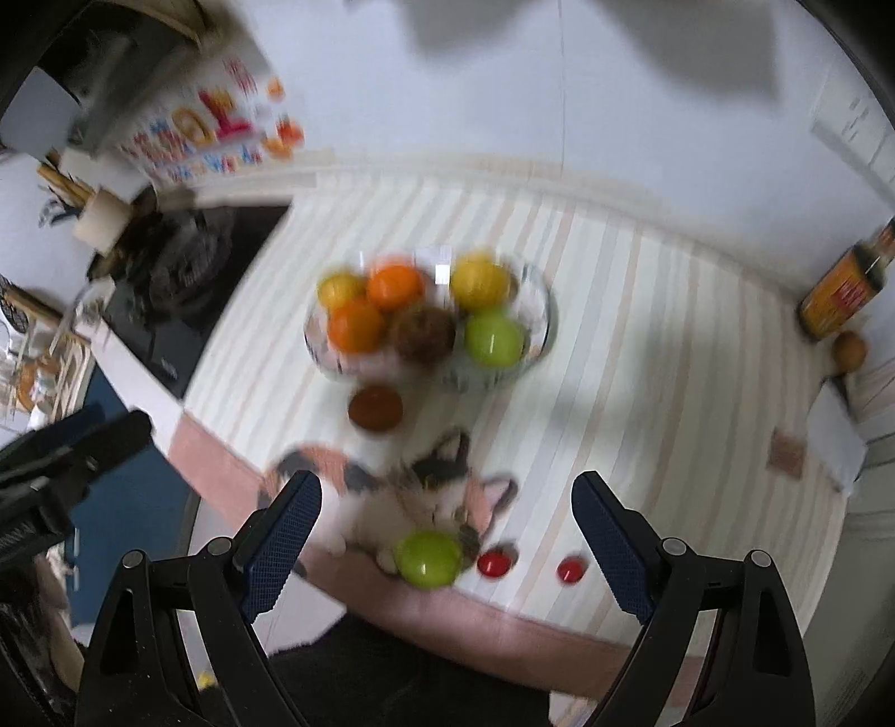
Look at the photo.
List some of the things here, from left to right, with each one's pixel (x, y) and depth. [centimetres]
black stove: [182, 270]; 51.8 cm
yellow lemon: [338, 289]; 35.6 cm
orange fruit: [357, 326]; 33.6 cm
brown egg: [376, 409]; 31.6 cm
orange fruit: [391, 287]; 34.9 cm
brown egg: [422, 334]; 31.4 cm
green apple: [427, 560]; 26.4 cm
yellow lemon: [477, 282]; 32.0 cm
small red tomato: [492, 563]; 27.4 cm
green apple: [493, 339]; 30.5 cm
white oval fruit plate: [530, 305]; 35.0 cm
small red tomato: [571, 569]; 26.4 cm

